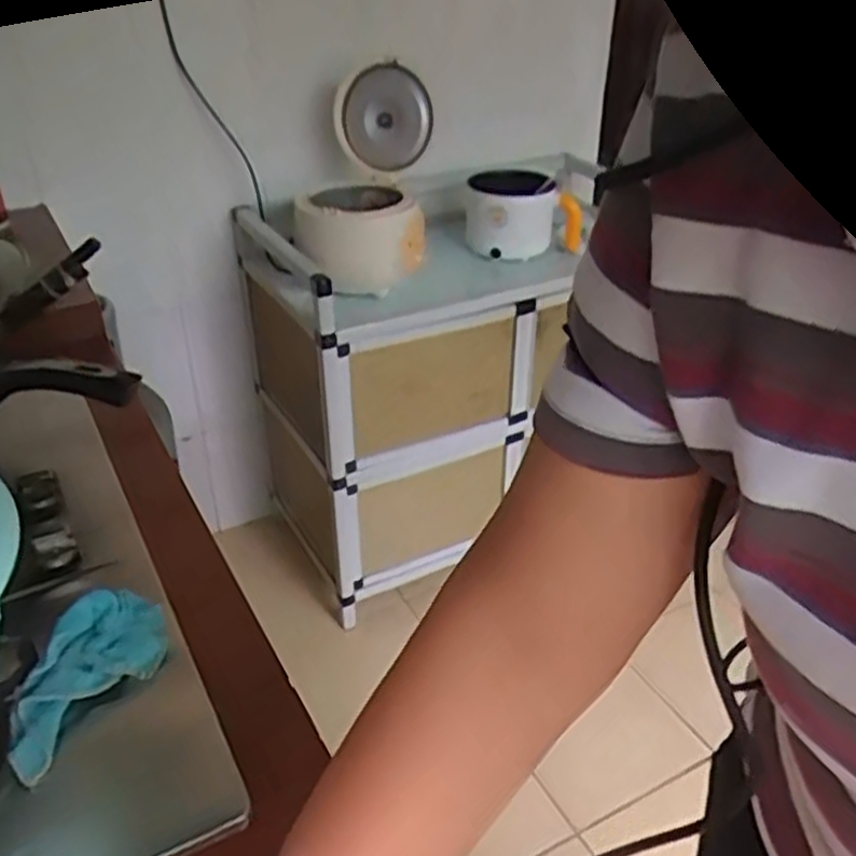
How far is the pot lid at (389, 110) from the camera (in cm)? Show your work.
Edges: (385, 60), (384, 174)
True span ≈ 19.2 cm
Apparent span = sqrt((385 - 384)^2 + (174 - 60)^2) = 114 px
Focal length ≈ 830 px
Distance from the camera = focal length * true span / apparent span = 830 * 19.2 / 114 = 139.8 cm
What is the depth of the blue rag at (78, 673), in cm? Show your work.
Edges: (7, 758), (162, 612)
True span ≈ 14.9 cm
Apparent span = sqrt((162 - 7)^2 + (758 - 612)^2) = 213 px
Distance from the camera = focal length * true span / apparent span = 830 * 14.9 / 213 = 58.1 cm
